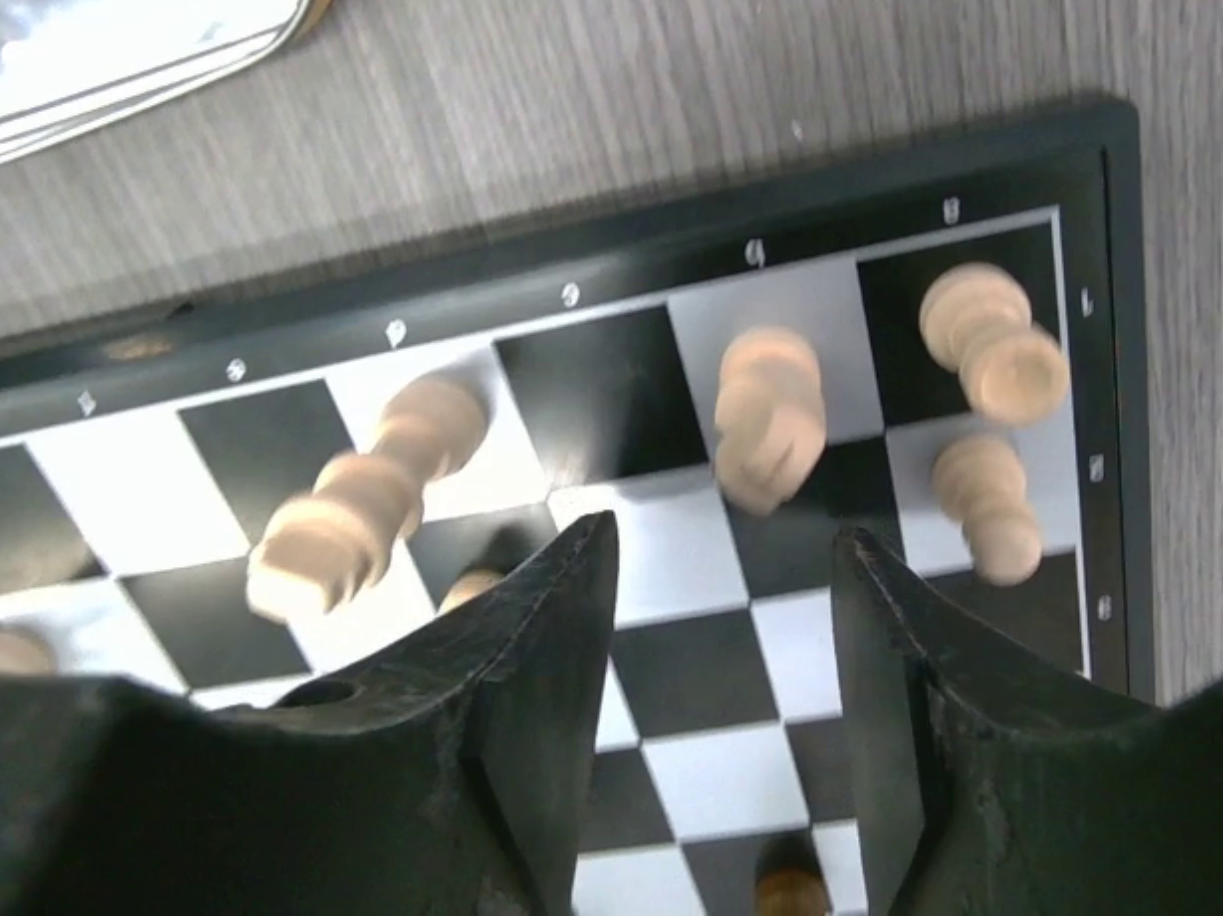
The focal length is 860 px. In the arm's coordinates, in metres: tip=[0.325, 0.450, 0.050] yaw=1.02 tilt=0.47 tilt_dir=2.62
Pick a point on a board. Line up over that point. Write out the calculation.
Board: at (100, 458)
Going straight down, the gripper lands at: (720, 504)
Error right in the picture ≈ -0.118 m
Error up in the picture ≈ 0.006 m
Picture right, in the arm's axes = (cos(yaw), sin(yaw)) = (cos(1.02), sin(1.02)) = (0.523, 0.852)
Picture up, in the arm's axes = (-sin(yaw), cos(yaw)) = (-0.852, 0.523)
Move = error right × picture right + error up × picture up = -0.118 × (0.523, 0.852) + 0.006 × (-0.852, 0.523) = (-0.067, -0.097) m
New position = tip + move = (0.325, 0.450) + (-0.067, -0.097) = (0.258, 0.353) m
Distance to move = √((-0.067)² + (-0.097)²) = 0.118 m
Lined up before the move (within 0.02 m)? 0.118 ≥ 0.02, so no
